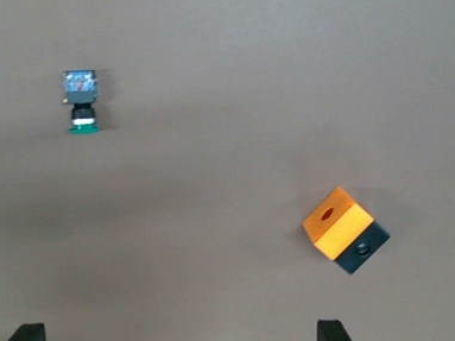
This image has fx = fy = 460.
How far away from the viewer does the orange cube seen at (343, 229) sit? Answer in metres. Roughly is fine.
0.56 m
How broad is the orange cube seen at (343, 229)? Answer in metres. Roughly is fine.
0.09 m
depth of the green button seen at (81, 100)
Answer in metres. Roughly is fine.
0.56 m
